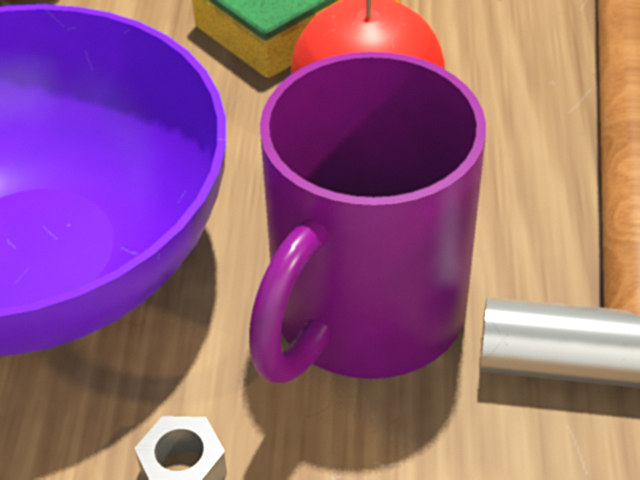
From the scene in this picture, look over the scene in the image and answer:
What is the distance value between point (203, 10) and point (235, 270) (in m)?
0.147

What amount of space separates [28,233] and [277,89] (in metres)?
0.135

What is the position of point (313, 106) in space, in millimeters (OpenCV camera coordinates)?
(-2, -46, 419)

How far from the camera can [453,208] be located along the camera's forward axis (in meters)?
0.379

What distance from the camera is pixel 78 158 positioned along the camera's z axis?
19.62 inches

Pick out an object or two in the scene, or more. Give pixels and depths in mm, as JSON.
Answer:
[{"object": "nut", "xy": [178, 440], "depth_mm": 407}]

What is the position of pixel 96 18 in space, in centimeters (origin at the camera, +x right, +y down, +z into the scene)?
(-8.9, -8.8, 48.0)

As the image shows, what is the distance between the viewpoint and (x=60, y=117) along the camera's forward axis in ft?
1.641

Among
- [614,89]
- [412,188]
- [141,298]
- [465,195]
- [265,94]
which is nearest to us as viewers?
[465,195]

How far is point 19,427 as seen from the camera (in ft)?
1.376

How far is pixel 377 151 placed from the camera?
1.454 ft

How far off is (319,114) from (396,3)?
8.9 centimetres

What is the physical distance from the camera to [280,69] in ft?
1.777

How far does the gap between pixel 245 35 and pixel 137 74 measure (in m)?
0.068

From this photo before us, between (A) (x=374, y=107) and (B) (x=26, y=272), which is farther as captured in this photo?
(B) (x=26, y=272)

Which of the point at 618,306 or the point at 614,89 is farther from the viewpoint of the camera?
the point at 614,89

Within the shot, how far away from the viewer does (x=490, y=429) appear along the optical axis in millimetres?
415

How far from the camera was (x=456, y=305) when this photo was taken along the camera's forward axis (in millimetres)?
424
